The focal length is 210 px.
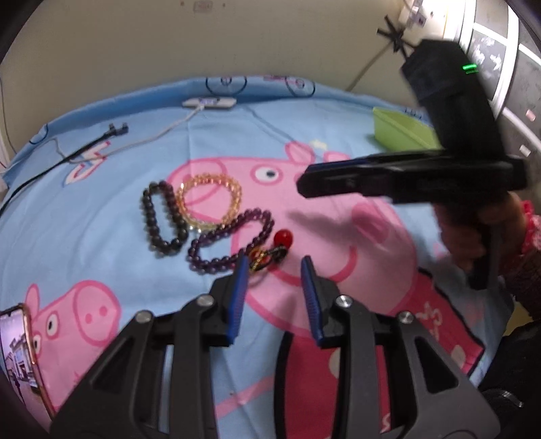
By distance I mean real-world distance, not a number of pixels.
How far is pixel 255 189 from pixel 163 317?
145mm

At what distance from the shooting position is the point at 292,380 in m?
0.092

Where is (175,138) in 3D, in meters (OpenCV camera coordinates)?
(-0.129, -0.100, 0.242)

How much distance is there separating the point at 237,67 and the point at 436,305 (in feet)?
1.572

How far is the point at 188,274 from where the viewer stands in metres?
0.129

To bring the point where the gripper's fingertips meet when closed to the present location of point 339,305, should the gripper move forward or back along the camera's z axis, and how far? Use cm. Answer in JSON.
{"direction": "back", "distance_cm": 5.7}

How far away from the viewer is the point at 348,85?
443mm

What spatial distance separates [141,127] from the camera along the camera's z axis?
0.262 meters

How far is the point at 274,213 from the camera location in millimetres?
178

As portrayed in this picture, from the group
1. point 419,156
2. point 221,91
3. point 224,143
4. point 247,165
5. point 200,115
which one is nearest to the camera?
point 419,156

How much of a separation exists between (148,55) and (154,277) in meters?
0.388

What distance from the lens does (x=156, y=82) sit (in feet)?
0.966

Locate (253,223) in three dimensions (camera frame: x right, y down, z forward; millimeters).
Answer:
(-16, 7, 167)

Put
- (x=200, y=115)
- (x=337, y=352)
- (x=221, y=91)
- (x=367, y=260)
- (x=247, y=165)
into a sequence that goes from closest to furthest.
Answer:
(x=337, y=352) → (x=367, y=260) → (x=247, y=165) → (x=200, y=115) → (x=221, y=91)

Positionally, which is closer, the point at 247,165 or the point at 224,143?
the point at 247,165

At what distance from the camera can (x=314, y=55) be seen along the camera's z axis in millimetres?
361

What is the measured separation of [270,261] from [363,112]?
46.0cm

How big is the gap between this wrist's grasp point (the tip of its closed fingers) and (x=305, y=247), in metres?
0.039

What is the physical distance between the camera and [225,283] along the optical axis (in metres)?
0.094

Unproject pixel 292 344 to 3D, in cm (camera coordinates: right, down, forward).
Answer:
(1.2, 7.9, 10.8)

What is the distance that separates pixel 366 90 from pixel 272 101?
299mm

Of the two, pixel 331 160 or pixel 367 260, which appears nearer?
pixel 367 260

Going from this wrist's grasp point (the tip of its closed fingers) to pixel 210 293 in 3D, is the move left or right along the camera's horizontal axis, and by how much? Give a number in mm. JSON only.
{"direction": "left", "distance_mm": 28}

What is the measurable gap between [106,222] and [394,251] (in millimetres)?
260

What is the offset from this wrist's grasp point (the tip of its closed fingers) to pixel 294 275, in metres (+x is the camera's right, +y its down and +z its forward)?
(0.015, 0.008, 0.010)

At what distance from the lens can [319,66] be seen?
384 mm

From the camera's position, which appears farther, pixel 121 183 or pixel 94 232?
pixel 121 183
